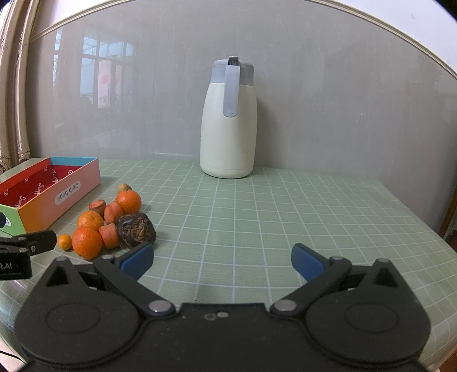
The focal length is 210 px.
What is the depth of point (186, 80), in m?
0.52
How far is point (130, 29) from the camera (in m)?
0.46
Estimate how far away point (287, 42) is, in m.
0.46
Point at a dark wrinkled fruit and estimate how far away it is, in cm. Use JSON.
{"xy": [135, 229], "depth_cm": 23.5}
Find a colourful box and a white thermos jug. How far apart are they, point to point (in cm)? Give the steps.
Colourful box: pixel (40, 199), depth ≈ 23.5 cm
White thermos jug: pixel (235, 158), depth ≈ 46.9 cm
Difference in the image plane ≈ 31.8 cm
Depth difference = 46.9 - 23.5 = 23.4 cm
Total distance = √(difference in the image plane² + depth difference²) = √(31.8² + 23.4²) = 39.5 cm
